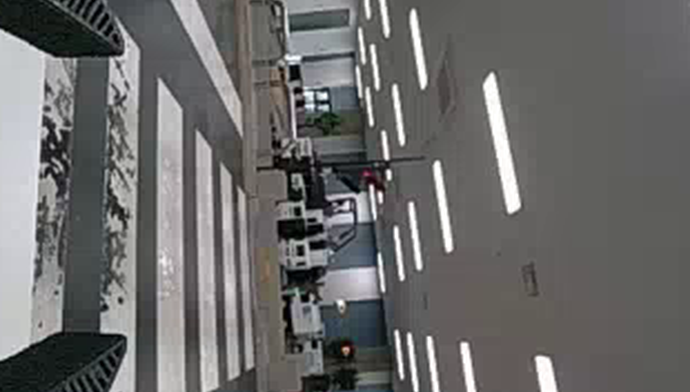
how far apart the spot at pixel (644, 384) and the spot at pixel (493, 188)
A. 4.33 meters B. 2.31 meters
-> B
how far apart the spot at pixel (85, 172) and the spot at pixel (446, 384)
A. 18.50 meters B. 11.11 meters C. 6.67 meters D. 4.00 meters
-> C
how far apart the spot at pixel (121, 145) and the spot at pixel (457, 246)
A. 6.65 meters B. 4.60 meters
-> B
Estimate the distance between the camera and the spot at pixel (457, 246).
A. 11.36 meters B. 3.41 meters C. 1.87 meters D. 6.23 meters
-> D
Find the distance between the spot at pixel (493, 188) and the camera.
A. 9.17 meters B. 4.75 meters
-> B
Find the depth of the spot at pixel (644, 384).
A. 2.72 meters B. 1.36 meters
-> A
